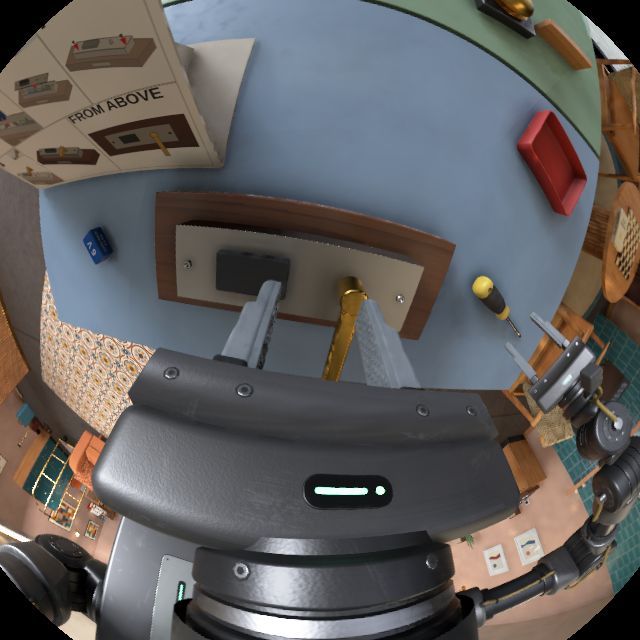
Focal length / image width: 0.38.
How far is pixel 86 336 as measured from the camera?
1336 millimetres

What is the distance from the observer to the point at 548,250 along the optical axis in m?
0.288

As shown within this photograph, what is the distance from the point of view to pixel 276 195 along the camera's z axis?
26.1 cm

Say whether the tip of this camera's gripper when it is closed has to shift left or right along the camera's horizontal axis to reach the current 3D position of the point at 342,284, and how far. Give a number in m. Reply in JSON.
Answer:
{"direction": "right", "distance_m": 0.021}

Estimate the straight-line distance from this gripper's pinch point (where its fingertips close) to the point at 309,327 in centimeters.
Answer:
20.3

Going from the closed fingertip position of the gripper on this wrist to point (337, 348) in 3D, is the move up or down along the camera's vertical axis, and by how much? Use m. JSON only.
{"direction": "down", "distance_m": 0.037}

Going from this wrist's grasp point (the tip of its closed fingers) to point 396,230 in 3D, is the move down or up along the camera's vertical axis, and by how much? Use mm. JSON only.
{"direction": "up", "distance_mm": 87}

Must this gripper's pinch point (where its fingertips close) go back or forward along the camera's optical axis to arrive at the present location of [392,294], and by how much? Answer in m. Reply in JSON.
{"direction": "forward", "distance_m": 0.088}

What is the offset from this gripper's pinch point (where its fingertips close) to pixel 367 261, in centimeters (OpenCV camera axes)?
(4.5, -4.5, 7.1)

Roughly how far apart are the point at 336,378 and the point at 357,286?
0.101 metres

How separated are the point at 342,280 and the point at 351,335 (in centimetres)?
5.2

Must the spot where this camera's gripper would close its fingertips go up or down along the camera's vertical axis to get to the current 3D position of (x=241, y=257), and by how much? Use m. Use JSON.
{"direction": "up", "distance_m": 0.046}

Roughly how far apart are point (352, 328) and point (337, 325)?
0.046 feet

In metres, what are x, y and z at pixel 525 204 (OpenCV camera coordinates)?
(0.321, -0.181, 0.254)

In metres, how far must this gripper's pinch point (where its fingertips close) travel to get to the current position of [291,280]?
0.088

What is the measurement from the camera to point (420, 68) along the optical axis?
0.555ft

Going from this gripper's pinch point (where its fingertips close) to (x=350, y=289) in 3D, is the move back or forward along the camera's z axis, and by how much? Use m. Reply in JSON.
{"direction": "forward", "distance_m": 0.050}

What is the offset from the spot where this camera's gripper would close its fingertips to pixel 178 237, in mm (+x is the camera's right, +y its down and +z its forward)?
(-139, -71, 50)

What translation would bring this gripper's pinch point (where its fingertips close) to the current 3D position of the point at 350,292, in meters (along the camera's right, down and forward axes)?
(0.026, -0.013, 0.049)

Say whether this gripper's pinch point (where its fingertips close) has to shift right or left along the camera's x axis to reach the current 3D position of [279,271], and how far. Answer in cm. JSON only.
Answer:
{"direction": "left", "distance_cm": 3.6}
